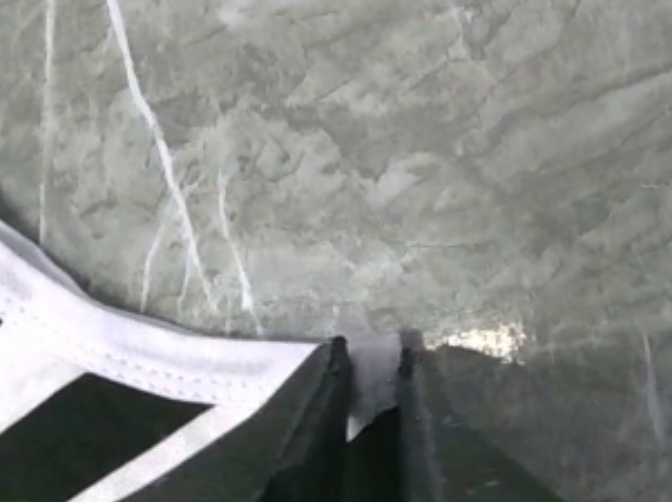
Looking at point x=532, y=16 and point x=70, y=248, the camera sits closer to point x=532, y=16.
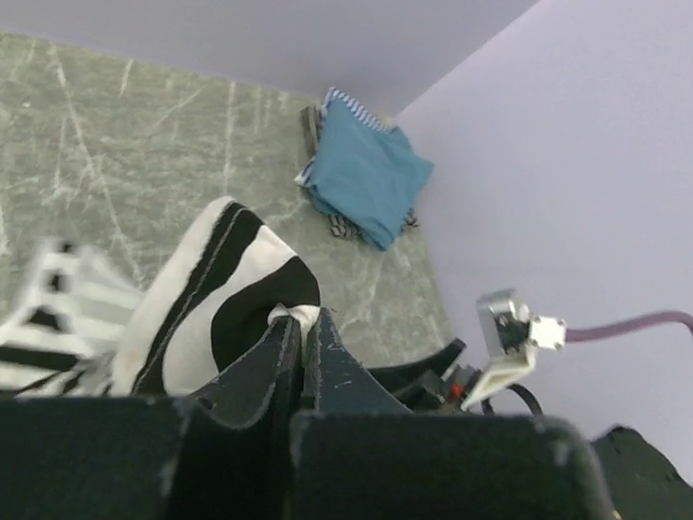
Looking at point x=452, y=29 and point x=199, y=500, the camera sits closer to point x=199, y=500.
